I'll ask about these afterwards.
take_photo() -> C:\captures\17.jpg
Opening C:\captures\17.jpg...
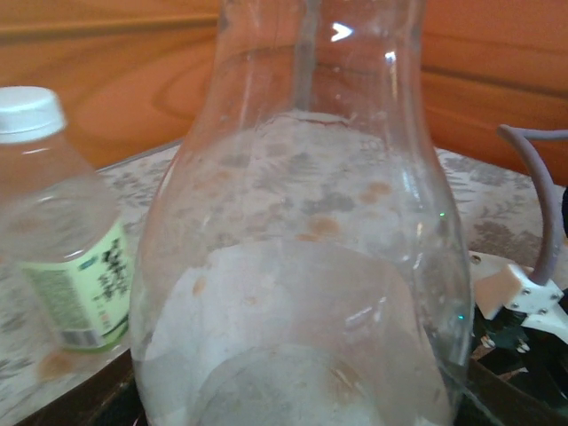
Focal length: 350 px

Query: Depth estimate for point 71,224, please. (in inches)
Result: 8 in
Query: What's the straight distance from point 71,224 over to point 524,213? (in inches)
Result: 21 in
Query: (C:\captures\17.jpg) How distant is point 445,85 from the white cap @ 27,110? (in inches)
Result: 26 in
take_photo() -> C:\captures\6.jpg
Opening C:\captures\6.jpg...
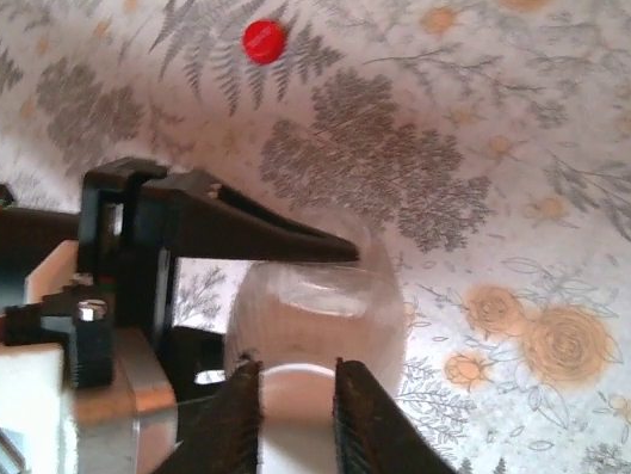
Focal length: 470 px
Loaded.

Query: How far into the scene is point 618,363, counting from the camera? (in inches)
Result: 10 in
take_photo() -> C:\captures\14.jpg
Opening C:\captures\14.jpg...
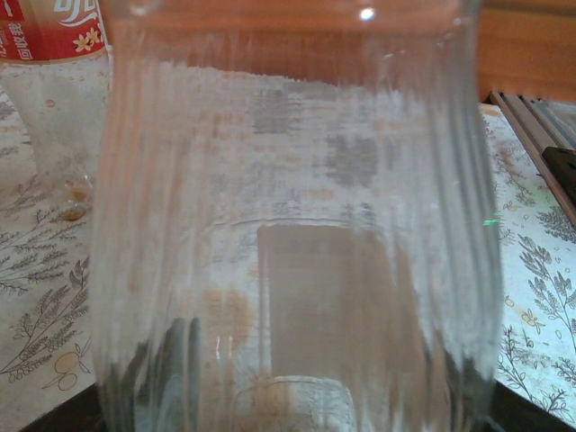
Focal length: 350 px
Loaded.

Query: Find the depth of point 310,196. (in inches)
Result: 11 in
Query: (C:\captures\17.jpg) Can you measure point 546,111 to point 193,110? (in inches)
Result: 24 in
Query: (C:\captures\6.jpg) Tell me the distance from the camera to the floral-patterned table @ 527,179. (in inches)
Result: 11 in
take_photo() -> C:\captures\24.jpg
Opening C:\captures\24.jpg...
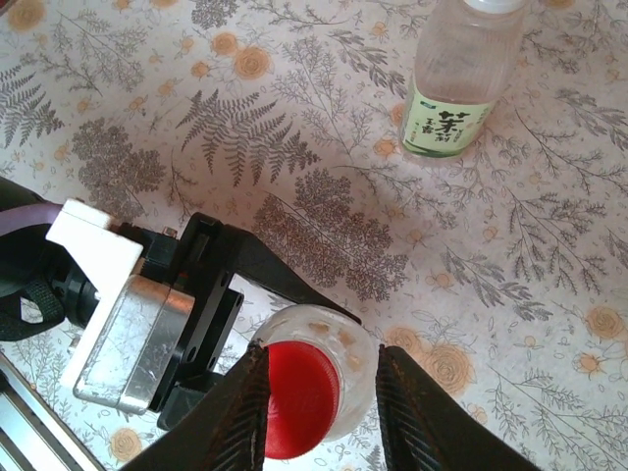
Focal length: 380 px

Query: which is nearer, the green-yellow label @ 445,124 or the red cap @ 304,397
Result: the red cap
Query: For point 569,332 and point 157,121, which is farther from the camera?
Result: point 157,121
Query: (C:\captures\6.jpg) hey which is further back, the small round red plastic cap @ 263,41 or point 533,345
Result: the small round red plastic cap @ 263,41
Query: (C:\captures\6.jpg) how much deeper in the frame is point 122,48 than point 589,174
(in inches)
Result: 4 in
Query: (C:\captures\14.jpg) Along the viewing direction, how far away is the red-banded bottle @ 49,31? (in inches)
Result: 7 in
